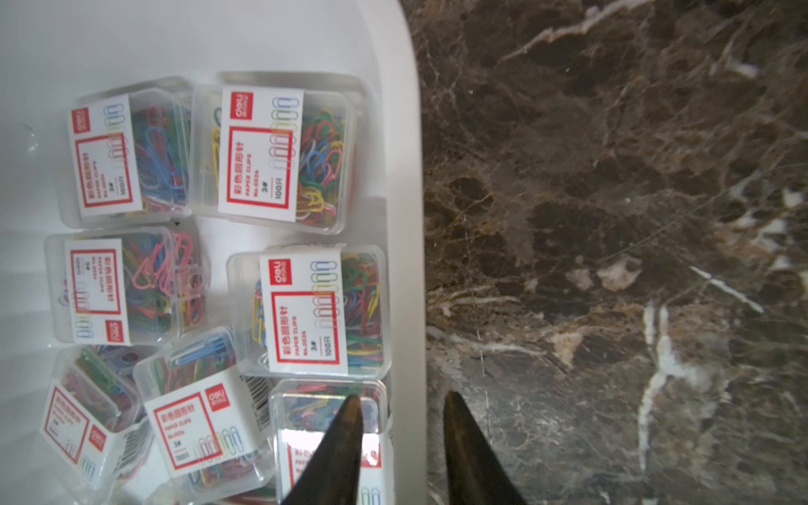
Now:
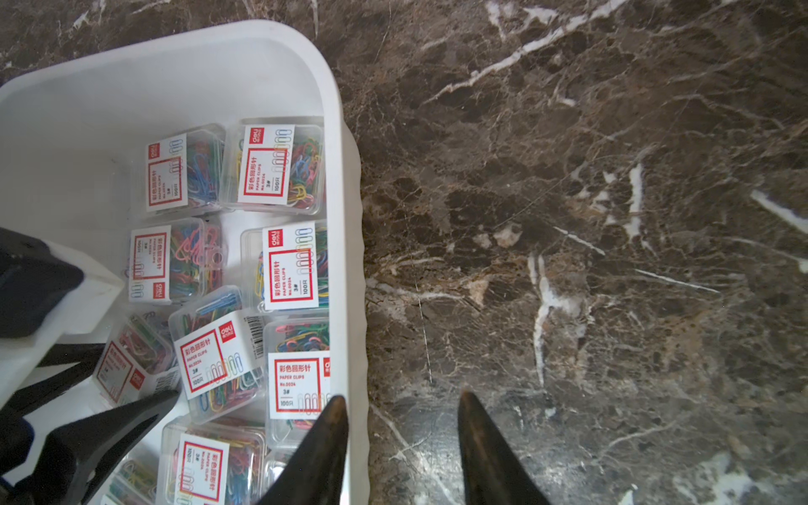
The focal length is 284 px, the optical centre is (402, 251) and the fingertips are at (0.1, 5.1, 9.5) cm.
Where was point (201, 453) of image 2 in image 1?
out of view
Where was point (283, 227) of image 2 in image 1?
[292, 255]
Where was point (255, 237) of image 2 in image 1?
[249, 264]
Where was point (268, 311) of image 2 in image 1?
[274, 371]
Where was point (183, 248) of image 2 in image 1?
[144, 270]
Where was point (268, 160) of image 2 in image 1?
[263, 148]
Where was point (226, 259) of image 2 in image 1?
[209, 280]
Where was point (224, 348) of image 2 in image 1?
[215, 418]
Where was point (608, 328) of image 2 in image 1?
[749, 411]
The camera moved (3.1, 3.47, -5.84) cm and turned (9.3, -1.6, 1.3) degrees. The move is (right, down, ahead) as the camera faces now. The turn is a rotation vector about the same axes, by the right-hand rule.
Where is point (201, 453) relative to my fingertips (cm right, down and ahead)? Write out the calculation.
Match in image 1: out of view, so can't triangulate
Depth by eye: about 17.2 cm
Right of the camera: about -12.2 cm
Down from the camera: about 11.5 cm
Offset = (right, down, depth) - fingertips = (-12.2, 11.5, 17.2) - (0.1, 5.1, 9.5) = (-12.3, 6.4, 7.7) cm
Between the fingers? no
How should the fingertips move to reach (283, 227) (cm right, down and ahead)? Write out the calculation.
Match in image 1: (292, 255)
Lens distortion: small
With the camera's turn undone = (292, 255) rotated by (-9.3, 1.6, -1.3) degrees = (300, 304)
Disparity in y = 304 - 227 = 77 px
Pixels from centre = 304 - 251 = 53 px
Depth = (focal length * move down - pixels from centre * move ahead) / disparity = (284 * 3.47 - 53 * (-5.84)) / 77 = (985.48 - (-309.52)) / 77 = 1295 / 77 = 16.8 cm
Right of the camera = (x - centre x) * depth / focal length = (283 - 402) * 16.8 / 284 = -7.0 cm
Down from the camera = (y - centre y) * depth / focal length = (227 - 251) * 16.8 / 284 = -1.4 cm
Offset = (right, down, depth) - fingertips = (-7.0, -1.4, 16.8) - (0.1, 5.1, 9.5) = (-7.1, -6.5, 7.3) cm
Between the fingers? no
